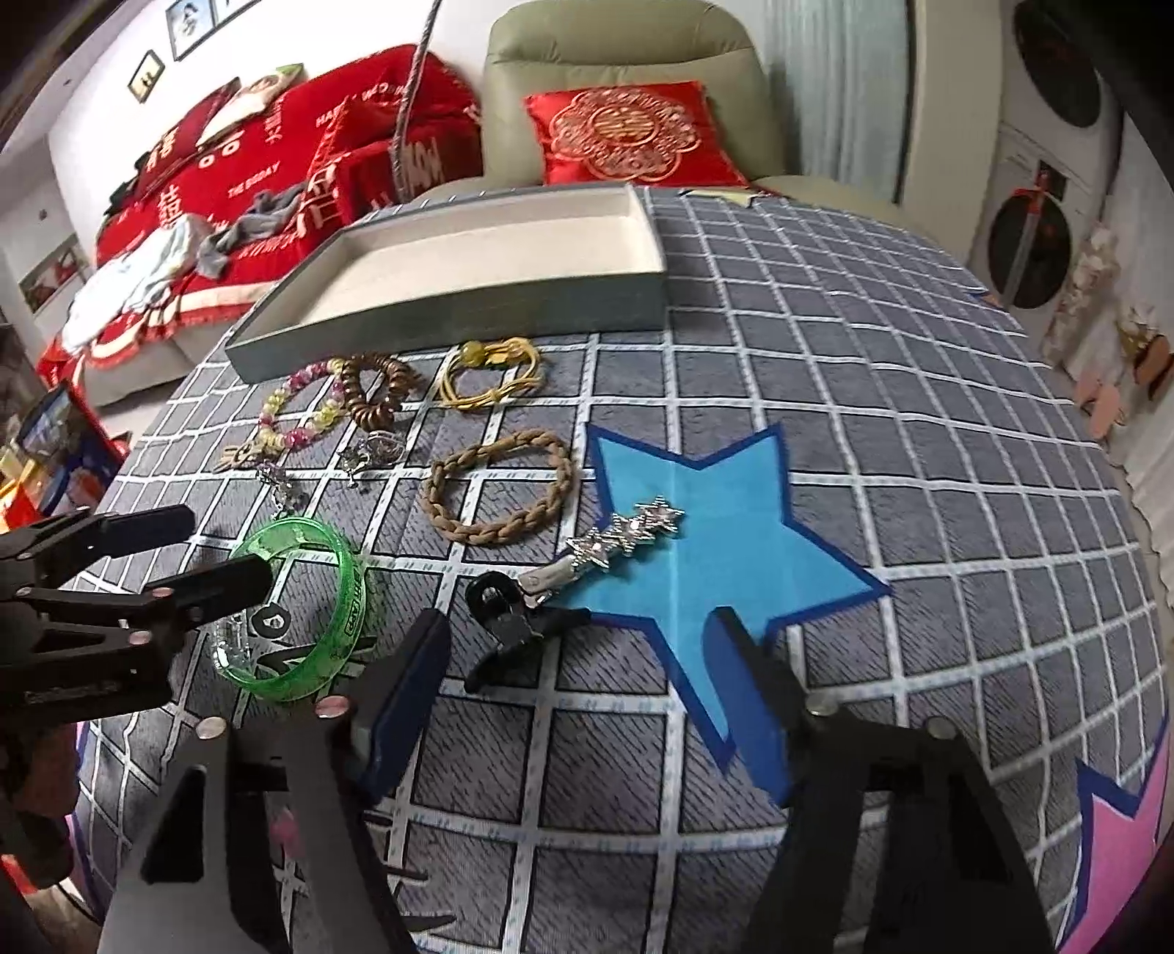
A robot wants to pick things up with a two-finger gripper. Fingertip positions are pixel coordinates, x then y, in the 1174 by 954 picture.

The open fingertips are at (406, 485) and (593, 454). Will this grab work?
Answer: Yes

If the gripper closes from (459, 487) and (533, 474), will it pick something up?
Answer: No

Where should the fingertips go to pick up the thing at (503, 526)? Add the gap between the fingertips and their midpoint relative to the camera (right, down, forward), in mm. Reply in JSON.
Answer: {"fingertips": [[401, 498], [597, 464]], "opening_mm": 80, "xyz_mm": [-31, -8, 175]}

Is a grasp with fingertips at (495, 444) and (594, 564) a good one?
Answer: No

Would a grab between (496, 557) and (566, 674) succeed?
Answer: Yes

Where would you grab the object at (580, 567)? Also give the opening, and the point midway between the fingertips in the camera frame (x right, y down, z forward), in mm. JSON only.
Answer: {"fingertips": [[456, 596], [618, 608]], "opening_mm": 53, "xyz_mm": [-13, 32, 140]}

